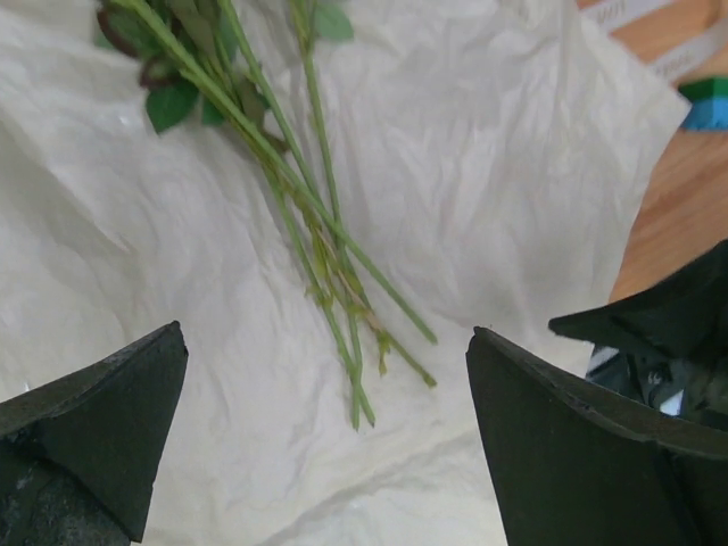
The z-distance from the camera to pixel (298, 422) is 0.34m.
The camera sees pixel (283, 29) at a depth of 0.31m.
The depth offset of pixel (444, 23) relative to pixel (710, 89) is -0.09m.
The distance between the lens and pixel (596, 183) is 0.43m.
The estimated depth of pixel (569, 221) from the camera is 0.43m.
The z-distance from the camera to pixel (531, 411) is 0.11m.
